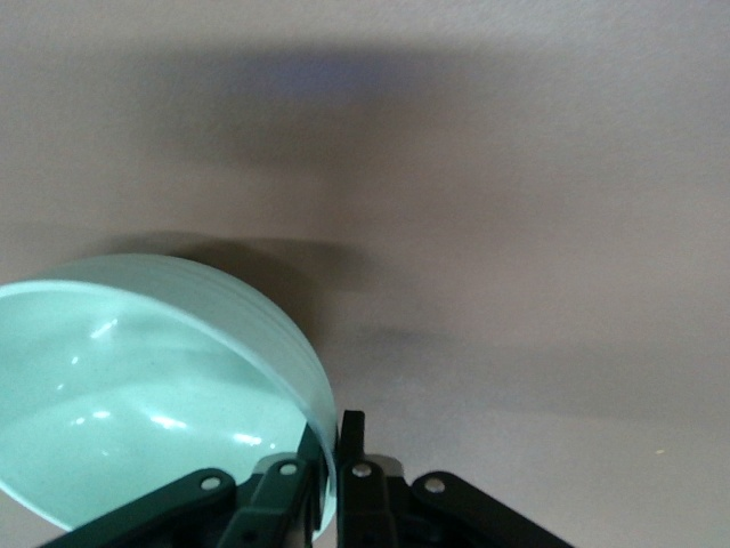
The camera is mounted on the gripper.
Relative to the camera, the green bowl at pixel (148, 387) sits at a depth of 186 millimetres.
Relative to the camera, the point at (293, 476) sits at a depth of 114 millimetres.
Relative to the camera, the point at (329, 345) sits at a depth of 185 millimetres.
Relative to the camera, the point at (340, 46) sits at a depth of 126 millimetres.
